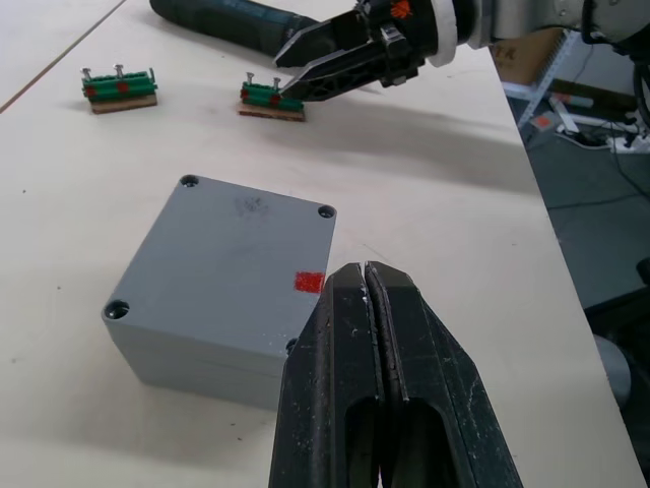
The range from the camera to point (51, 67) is 30 cm.
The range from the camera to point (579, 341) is 22 cm.
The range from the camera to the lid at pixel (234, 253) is 15 cm.
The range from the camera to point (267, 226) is 16 cm.
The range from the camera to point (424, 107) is 35 cm.
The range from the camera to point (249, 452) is 16 cm.
